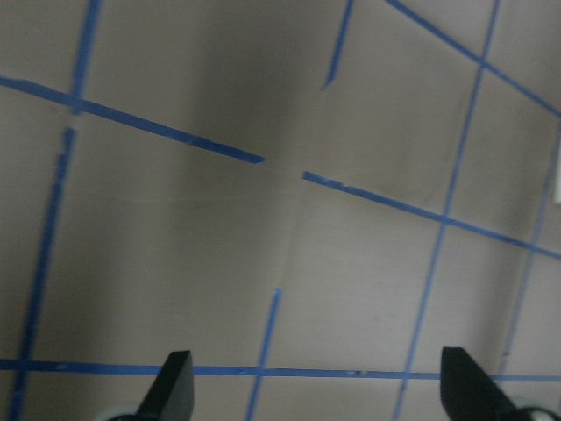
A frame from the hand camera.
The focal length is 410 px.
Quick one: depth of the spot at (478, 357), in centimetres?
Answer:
54.9 cm
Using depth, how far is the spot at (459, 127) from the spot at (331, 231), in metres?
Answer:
0.203 m
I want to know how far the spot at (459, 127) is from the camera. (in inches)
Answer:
19.3 in
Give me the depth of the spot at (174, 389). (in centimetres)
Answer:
12.2 cm
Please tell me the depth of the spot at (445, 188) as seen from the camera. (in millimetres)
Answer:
496 mm
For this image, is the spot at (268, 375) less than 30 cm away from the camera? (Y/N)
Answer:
N
